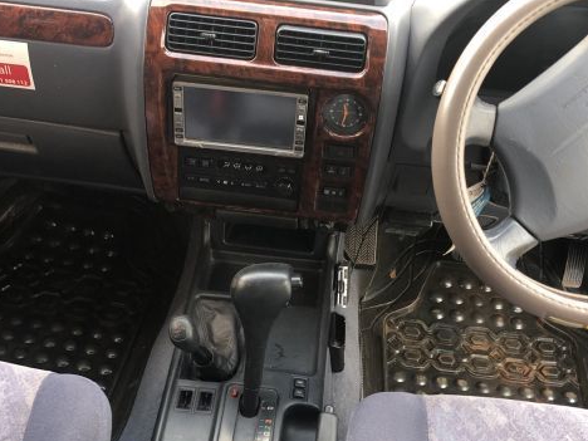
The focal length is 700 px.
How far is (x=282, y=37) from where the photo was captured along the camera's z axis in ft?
4.14

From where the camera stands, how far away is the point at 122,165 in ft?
5.23

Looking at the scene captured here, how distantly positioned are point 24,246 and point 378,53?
4.35ft

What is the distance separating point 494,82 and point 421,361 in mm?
886

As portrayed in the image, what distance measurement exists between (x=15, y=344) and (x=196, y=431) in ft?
2.25

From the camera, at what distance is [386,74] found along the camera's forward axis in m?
1.27

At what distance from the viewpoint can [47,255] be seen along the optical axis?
6.82ft

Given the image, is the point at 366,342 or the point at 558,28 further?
the point at 366,342

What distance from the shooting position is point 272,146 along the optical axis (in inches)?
54.6

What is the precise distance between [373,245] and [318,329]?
0.44 metres

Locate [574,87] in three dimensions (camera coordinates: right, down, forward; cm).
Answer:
(41, -19, 105)

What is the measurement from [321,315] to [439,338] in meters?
0.43

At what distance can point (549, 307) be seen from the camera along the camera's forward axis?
1.06 metres

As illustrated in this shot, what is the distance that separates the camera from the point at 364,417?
1149 mm

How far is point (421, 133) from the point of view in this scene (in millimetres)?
1357

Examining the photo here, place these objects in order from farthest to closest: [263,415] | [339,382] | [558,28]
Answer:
[339,382], [263,415], [558,28]

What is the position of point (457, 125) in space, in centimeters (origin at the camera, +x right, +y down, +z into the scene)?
(24, -14, 102)

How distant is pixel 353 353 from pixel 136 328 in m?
0.60

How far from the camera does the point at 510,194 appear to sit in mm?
1119

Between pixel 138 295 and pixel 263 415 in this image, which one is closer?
pixel 263 415

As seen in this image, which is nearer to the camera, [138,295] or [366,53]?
[366,53]

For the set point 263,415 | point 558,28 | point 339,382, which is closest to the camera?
point 558,28

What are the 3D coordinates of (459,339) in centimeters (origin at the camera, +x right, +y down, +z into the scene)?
(47, 34, 198)
